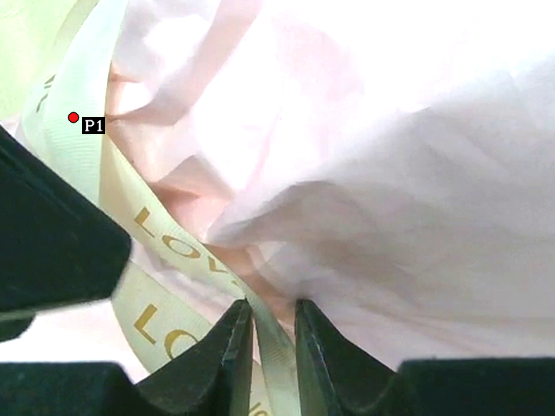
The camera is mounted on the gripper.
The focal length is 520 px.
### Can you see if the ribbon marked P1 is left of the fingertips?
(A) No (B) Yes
(B)

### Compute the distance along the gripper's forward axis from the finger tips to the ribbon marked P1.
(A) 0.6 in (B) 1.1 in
(B)

